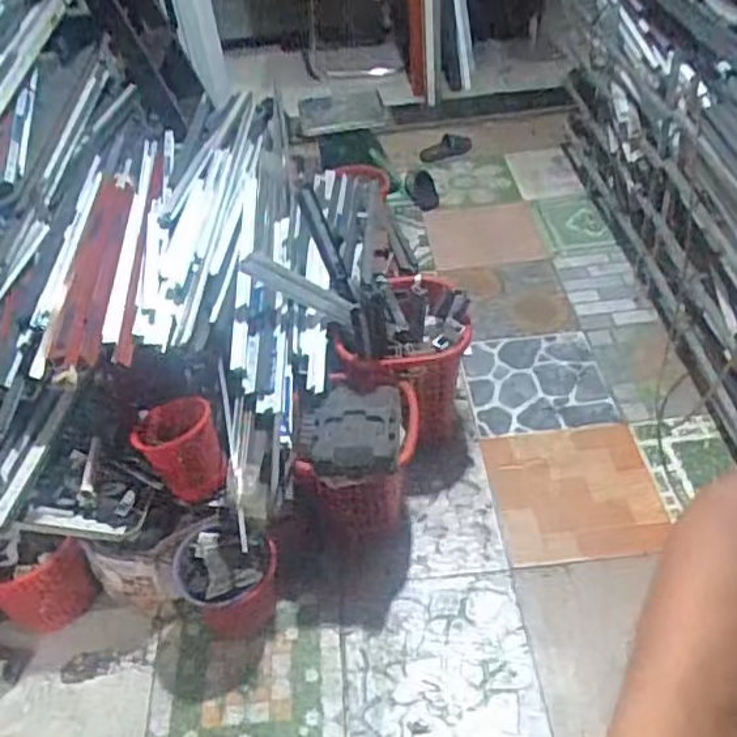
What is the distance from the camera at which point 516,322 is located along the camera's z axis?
2478 mm

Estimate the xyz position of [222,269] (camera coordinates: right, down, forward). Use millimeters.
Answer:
(-323, -219, 1658)

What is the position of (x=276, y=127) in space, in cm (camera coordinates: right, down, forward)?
(-28.6, -74.9, 232.4)

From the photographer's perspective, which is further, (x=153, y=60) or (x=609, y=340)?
(x=609, y=340)

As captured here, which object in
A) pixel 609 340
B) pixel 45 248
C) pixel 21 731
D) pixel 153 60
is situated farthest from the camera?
pixel 609 340

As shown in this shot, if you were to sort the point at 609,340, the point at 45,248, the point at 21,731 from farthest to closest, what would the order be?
the point at 609,340 > the point at 45,248 > the point at 21,731

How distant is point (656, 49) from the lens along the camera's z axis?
6.599 ft

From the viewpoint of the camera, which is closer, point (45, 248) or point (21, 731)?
point (21, 731)

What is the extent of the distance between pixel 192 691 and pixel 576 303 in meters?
1.710

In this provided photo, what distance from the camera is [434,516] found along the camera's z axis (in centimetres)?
188.7

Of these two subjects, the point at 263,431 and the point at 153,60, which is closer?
the point at 263,431

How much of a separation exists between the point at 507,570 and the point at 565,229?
1460mm

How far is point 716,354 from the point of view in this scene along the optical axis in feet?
6.637

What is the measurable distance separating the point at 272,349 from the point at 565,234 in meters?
1.504

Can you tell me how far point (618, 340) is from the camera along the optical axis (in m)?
2.417

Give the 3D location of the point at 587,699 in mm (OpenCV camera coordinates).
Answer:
(449, 679, 1533)

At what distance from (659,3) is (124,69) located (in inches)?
59.21

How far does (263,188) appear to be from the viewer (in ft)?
6.027

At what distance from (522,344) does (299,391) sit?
1001mm

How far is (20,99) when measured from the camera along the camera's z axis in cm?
169.7

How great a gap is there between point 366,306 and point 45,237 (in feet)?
2.423

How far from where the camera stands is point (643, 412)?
2158mm

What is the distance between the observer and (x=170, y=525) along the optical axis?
158.5 cm
